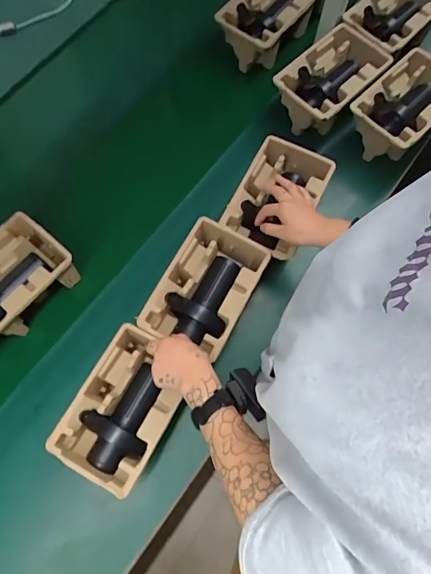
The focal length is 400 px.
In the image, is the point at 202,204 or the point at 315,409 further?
the point at 202,204

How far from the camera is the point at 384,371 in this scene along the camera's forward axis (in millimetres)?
242

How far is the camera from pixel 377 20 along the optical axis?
2.737 ft

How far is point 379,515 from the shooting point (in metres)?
0.21

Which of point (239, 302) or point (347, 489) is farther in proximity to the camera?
point (239, 302)

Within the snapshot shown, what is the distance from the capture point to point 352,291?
330 mm

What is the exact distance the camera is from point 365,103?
2.518 ft

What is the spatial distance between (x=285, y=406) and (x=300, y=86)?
71.7 cm

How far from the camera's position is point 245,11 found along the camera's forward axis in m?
0.85

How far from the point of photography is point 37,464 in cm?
76.9

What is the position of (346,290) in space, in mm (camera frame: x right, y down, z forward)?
(111, 3, 338)

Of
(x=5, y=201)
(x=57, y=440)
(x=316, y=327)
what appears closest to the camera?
(x=316, y=327)

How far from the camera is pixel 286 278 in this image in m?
0.85

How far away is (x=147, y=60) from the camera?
4.066 ft

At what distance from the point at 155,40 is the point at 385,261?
3.845 feet

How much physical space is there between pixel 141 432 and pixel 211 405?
0.16 meters

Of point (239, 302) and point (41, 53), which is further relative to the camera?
point (41, 53)

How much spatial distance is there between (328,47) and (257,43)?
0.486 feet

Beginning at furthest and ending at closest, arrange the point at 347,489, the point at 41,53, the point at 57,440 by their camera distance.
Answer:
1. the point at 41,53
2. the point at 57,440
3. the point at 347,489

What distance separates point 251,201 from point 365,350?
503 mm

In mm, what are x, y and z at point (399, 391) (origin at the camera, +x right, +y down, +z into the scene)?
(105, 60, 228)

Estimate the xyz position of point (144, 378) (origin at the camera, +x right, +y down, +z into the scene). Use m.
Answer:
(-0.120, 0.153, 0.669)

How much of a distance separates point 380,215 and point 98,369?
0.47m
